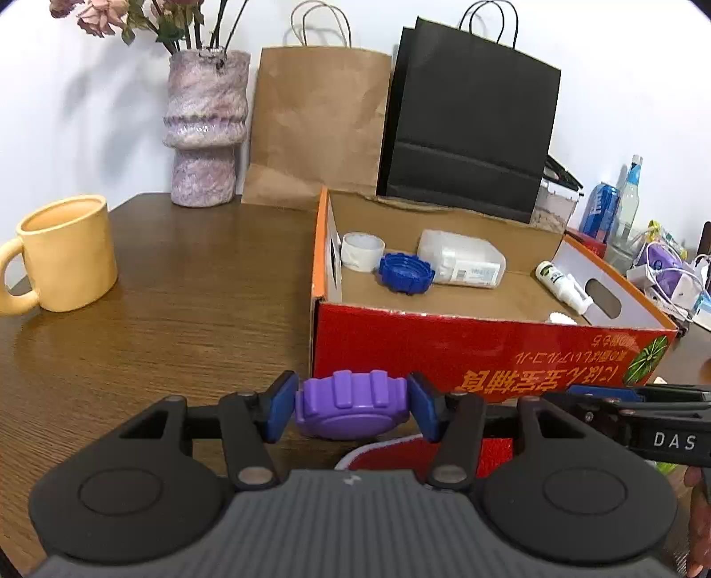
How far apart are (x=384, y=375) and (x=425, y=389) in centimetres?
2.0

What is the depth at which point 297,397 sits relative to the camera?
0.133 m

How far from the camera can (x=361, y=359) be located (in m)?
0.167

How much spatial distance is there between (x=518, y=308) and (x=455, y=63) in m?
0.347

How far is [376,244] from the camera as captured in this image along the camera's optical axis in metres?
0.353

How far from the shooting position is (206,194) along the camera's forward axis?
0.446 meters

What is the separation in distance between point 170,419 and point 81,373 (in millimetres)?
157

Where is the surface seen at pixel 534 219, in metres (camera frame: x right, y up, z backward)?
(0.315, 0.135, -0.508)

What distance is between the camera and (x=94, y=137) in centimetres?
45.0

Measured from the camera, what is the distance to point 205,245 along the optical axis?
1.140 ft

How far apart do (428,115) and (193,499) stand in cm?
48.4

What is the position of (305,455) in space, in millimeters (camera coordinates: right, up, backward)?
(-25, -82, -157)

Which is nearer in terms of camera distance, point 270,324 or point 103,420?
point 103,420

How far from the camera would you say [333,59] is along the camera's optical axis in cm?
40.4

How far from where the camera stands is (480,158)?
442 millimetres

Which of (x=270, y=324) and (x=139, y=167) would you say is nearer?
(x=270, y=324)

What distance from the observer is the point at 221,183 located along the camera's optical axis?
1.496 ft

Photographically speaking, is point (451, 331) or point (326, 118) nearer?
point (451, 331)

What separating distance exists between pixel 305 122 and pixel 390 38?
0.214 metres

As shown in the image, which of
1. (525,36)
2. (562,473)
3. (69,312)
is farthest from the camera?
(525,36)

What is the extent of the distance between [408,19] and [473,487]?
2.010 feet

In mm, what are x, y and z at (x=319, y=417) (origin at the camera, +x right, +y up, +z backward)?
(-13, -48, -124)

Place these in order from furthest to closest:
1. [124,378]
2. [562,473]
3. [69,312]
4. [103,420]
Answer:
[69,312]
[124,378]
[103,420]
[562,473]
